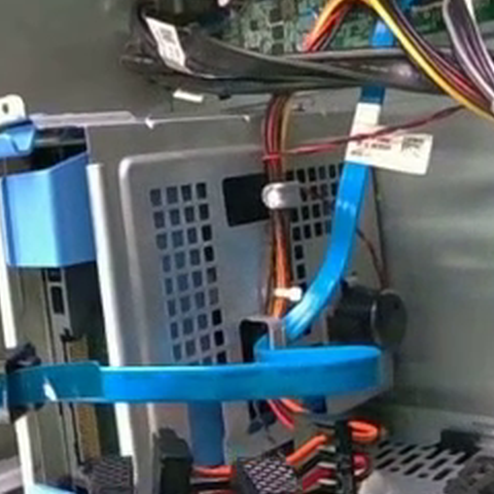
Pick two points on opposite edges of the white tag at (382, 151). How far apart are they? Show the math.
Real span: about 2.4 cm
Edges: (346, 148), (428, 155)
Span in pixels = sqrt((428 - 346)^2 + (155 - 148)^2) = 82 px
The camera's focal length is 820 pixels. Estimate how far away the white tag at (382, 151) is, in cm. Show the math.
Depth = focal length * real span / span in pixels = 820 * 2.4 / 82 = 24.0 cm
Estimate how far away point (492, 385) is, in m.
0.298
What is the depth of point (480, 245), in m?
0.296
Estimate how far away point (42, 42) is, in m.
0.332
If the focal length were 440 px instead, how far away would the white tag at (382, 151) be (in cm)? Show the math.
Depth = focal length * real span / span in pixels = 440 * 2.4 / 82 = 12.9 cm
